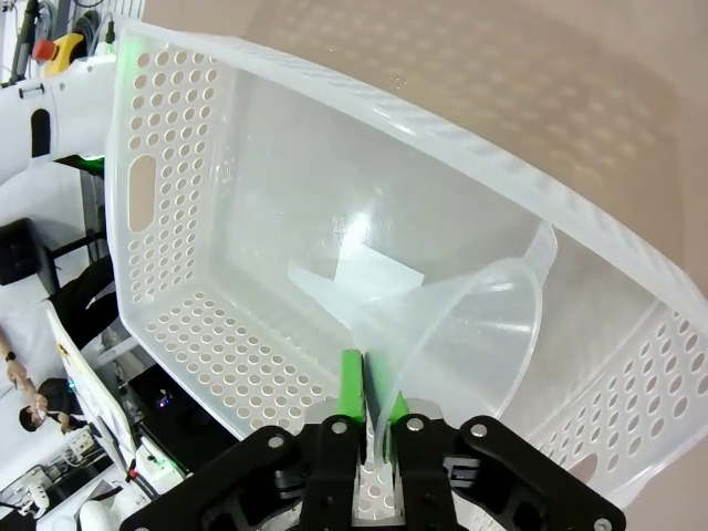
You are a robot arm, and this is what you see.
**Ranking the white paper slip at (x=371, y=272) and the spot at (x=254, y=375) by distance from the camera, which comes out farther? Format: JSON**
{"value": "spot at (x=254, y=375)"}

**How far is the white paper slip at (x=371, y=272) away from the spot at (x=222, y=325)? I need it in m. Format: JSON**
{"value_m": 0.135}

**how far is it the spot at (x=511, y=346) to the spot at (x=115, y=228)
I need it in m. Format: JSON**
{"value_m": 0.232}

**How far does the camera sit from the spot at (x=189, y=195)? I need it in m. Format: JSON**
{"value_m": 0.252}

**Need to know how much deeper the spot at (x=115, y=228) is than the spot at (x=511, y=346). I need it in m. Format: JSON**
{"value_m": 0.039}

